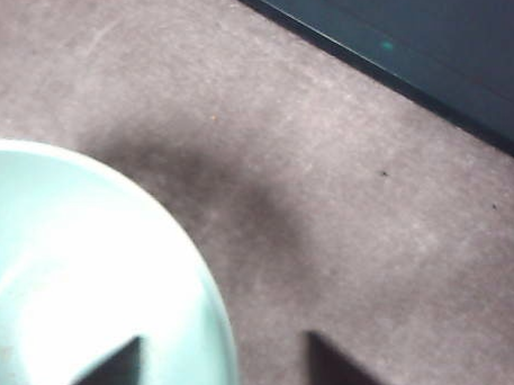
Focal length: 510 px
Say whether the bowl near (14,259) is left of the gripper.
yes
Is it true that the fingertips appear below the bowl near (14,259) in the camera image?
Yes.
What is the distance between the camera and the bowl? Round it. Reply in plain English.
About 0.17 m.
